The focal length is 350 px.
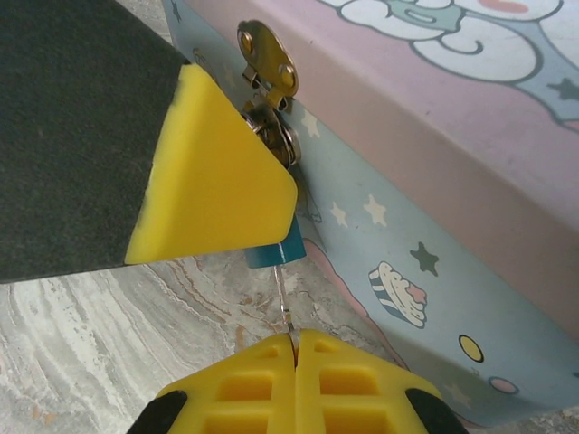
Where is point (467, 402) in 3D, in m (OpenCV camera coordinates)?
(0.043, 0.045, 0.085)

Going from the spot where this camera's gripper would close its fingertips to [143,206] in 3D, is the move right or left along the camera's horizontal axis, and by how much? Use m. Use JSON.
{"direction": "left", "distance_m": 0.024}

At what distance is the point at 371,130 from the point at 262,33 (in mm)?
37

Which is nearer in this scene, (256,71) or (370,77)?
(370,77)

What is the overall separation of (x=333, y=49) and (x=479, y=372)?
0.238 ft

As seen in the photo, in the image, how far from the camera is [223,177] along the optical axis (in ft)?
0.210

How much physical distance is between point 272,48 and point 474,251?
60mm

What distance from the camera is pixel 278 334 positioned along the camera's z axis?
0.292 ft

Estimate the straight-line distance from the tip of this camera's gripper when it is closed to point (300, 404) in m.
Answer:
0.034

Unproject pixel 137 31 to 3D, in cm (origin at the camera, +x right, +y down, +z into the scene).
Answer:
(-2.4, -2.9, 5.5)

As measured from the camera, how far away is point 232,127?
0.210 ft

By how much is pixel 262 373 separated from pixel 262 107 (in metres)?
0.064

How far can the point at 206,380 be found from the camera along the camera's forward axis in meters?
0.068

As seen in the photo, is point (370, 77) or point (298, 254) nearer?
point (370, 77)

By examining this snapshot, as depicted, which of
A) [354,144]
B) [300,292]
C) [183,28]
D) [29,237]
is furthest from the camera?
[300,292]

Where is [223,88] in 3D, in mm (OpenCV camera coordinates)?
(-21, -41, 112)

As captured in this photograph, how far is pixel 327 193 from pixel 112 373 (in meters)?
0.125

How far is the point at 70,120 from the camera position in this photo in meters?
0.051

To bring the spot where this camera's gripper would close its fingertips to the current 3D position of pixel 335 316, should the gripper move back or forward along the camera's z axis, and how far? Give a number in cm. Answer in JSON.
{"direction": "forward", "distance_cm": 4.7}

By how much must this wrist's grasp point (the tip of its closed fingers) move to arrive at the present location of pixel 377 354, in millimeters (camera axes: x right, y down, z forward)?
(31, 16, 38)

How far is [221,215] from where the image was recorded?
0.065 meters

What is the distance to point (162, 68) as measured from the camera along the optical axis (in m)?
0.056

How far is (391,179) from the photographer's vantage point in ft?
0.215

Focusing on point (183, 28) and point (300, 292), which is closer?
point (183, 28)

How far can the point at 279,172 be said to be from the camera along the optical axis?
0.078m

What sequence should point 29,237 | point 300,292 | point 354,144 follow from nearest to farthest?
point 29,237 < point 354,144 < point 300,292
